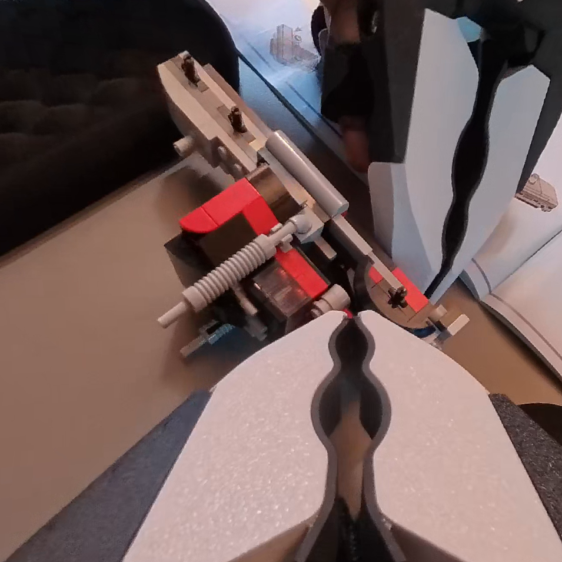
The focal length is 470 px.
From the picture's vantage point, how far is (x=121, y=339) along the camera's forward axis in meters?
0.176

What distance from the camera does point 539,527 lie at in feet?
0.197

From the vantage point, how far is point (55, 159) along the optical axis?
0.188 metres

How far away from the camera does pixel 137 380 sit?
0.554ft

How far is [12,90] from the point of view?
19.9 centimetres

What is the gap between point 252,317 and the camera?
149mm

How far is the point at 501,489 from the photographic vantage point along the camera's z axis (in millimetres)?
67

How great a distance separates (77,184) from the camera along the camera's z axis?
19.3cm

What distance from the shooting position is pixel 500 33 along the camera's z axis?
164 mm
